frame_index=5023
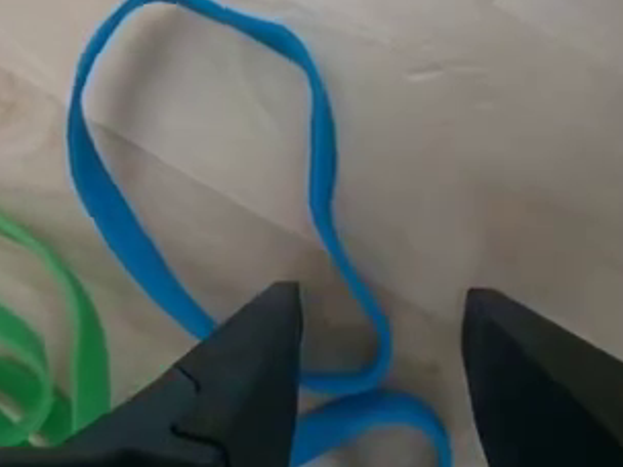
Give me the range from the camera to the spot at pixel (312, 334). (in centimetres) 10.9
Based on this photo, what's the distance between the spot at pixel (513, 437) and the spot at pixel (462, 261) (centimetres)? 2.8
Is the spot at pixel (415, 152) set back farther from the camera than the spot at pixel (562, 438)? yep
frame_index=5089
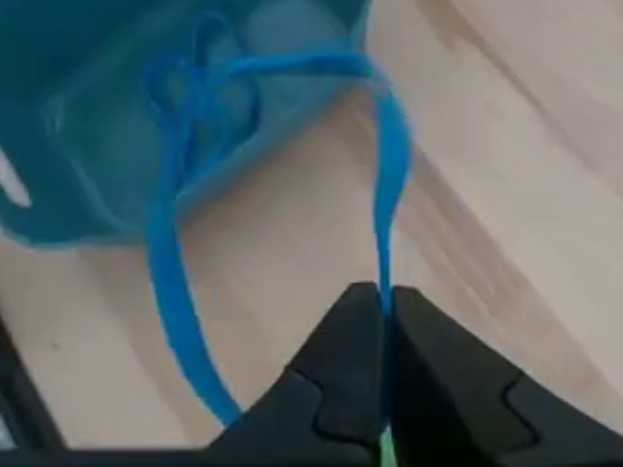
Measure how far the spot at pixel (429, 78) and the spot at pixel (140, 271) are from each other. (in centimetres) 14.3
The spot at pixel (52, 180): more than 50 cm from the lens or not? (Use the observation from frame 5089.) nope
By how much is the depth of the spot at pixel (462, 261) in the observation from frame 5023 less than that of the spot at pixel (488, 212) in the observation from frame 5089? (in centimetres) 14.9
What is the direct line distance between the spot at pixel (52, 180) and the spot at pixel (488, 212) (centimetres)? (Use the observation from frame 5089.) 17.5
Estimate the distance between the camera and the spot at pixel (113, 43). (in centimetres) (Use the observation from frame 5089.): 28.7
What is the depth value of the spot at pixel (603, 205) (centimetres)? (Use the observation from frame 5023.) 9.9
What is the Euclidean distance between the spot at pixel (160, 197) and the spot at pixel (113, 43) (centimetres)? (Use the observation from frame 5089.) 7.3
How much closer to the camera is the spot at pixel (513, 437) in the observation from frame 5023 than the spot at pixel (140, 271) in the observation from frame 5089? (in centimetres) 19.2
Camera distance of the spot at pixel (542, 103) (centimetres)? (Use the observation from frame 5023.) 9.8
